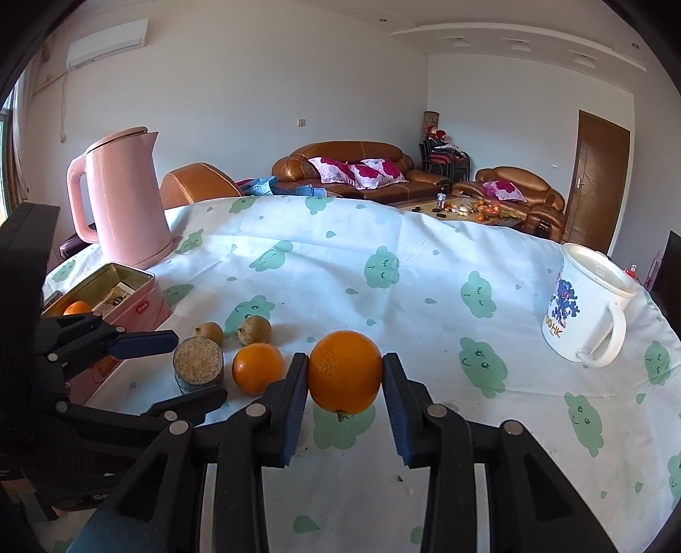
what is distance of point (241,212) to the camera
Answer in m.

0.384 metres

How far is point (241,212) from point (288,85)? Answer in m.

2.715 metres

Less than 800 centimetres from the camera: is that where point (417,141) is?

yes

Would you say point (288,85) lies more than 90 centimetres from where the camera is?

yes

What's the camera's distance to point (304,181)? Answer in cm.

226.2 centimetres

